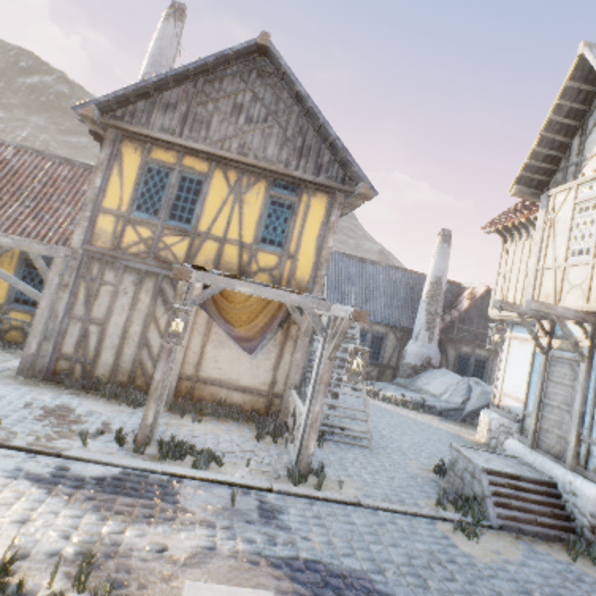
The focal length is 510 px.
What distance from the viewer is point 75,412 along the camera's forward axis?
10.1 meters

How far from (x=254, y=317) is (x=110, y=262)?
357cm

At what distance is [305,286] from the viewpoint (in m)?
12.7

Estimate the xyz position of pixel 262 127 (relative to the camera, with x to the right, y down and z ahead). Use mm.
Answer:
(-869, -4251, 12181)

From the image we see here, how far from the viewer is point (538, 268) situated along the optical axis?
11.9 m

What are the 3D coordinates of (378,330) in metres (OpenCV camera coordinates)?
(3.91, 1.43, 24.59)

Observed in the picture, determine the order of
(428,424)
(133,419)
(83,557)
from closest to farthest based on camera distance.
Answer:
(83,557) < (133,419) < (428,424)

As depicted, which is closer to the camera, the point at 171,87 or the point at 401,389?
the point at 171,87

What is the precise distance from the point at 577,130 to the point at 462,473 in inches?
330

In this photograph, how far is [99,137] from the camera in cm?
1233

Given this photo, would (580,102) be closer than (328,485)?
No

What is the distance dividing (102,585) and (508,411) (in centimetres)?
1349

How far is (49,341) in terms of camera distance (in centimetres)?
1194

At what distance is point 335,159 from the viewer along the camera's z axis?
12.5m

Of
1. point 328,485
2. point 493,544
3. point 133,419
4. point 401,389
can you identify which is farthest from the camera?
point 401,389

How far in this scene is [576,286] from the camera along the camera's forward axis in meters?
10.3

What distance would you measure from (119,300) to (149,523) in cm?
671

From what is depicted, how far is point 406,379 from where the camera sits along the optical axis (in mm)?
23486

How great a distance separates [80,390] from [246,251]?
4.72 m

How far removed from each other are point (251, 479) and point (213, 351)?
4517 mm

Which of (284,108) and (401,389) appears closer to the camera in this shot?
(284,108)

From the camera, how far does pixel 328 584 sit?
593 cm

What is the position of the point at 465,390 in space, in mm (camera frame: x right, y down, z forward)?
(6829, 3643, 20782)
